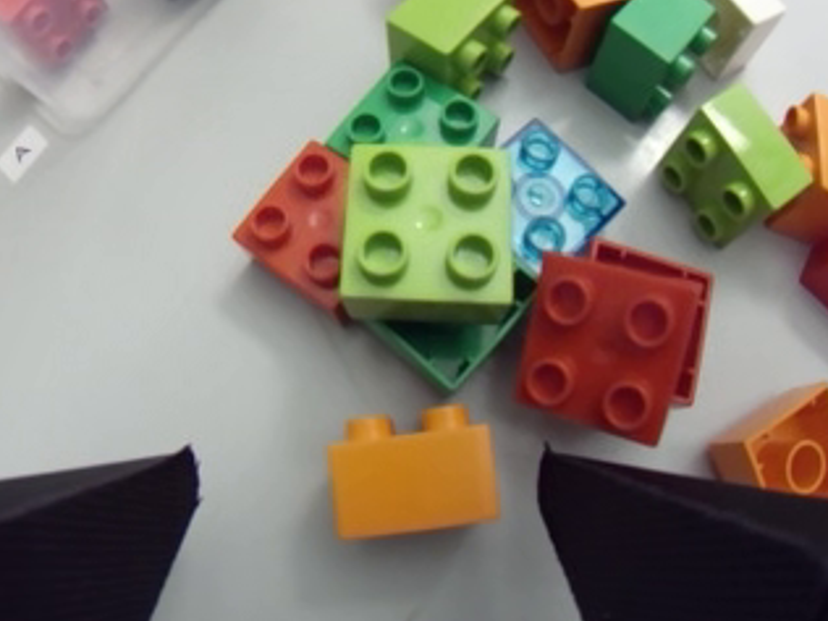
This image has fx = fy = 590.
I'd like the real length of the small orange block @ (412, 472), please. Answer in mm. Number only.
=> 32
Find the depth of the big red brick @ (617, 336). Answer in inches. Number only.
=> 4.1
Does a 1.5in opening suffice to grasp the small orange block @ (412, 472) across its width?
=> yes
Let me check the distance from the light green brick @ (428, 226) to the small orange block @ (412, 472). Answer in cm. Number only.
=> 4.6
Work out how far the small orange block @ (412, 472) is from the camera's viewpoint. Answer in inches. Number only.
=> 4.3
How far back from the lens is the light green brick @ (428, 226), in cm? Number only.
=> 10.8
